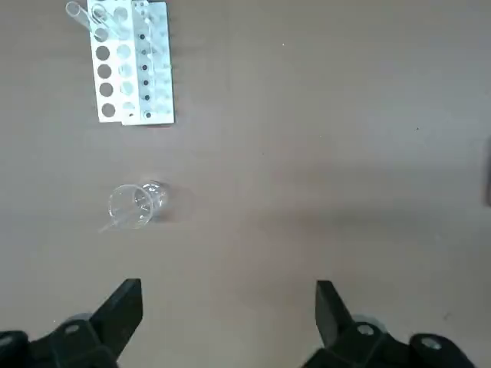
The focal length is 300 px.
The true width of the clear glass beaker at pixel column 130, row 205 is 5 inches.
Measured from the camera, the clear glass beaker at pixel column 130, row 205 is 24 inches away.
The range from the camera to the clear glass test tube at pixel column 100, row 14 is 17 inches.
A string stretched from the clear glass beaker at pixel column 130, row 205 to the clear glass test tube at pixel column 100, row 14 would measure 13 inches.
